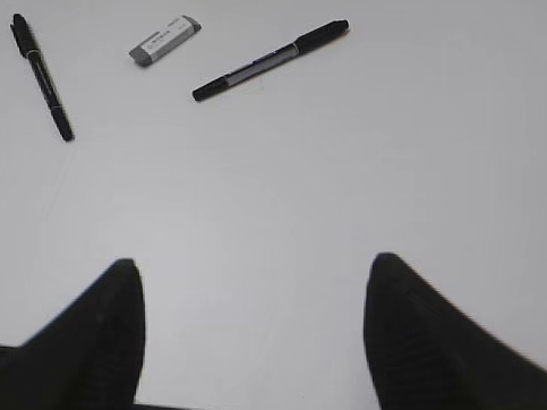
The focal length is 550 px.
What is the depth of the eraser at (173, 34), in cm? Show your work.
True size ≈ 5.9 cm
Endpoints: (135, 60), (194, 20)
Size in pixels = √((194 − 135)² + (60 − 20)²) = 71 px
Depth = focal length × true size ÷ size in pixels = 550 × 5.9 ÷ 71 = 45.7 cm
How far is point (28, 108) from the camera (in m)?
0.427
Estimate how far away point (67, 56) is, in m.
0.453
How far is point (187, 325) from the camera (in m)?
0.336
